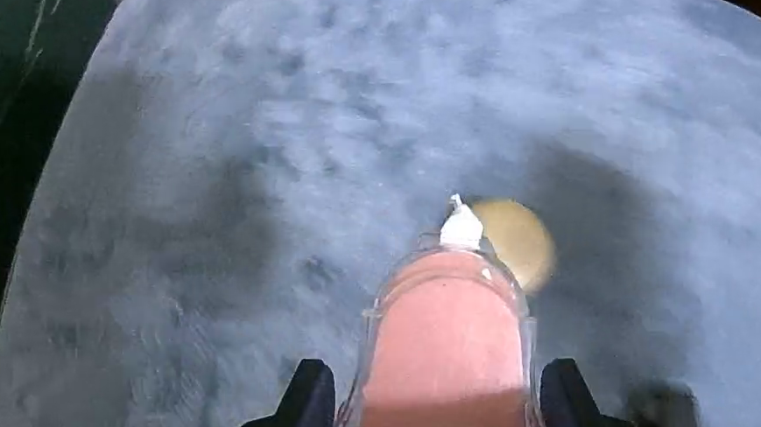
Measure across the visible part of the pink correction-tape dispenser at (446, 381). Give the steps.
Physical size ~ 3.6 cm
Opposite edges: (361, 358), (541, 407)
Size in pixels = sqrt((541 - 361)**2 + (407 - 358)**2) = 187 px
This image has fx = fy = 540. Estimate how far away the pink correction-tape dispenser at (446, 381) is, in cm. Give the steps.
Distance = focal length * physical size / size in pixels = 540 * 3.6 / 187 = 10.4 cm
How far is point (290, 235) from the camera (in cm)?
26.7
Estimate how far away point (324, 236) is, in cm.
27.0
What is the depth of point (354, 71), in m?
0.304
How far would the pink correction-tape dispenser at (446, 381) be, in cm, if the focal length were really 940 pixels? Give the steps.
Distance = focal length * physical size / size in pixels = 940 * 3.6 / 187 = 18.1 cm
